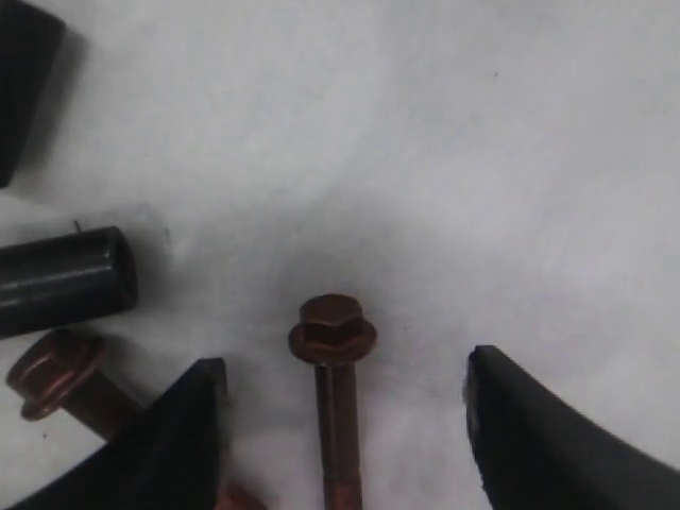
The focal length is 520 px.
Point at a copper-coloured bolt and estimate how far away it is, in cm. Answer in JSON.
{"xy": [57, 374], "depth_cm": 9.8}
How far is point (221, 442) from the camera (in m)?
0.108
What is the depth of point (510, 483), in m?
0.096
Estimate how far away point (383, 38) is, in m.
0.113
